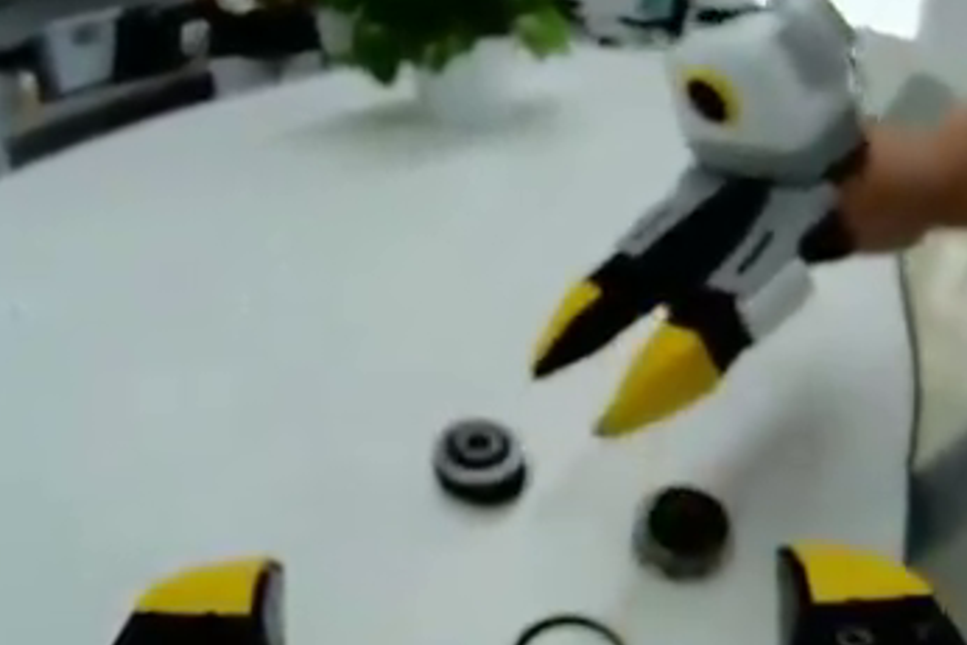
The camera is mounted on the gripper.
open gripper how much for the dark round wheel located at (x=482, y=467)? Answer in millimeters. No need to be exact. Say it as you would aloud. Forty millimetres.
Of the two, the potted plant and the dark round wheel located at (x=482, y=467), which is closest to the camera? The dark round wheel.
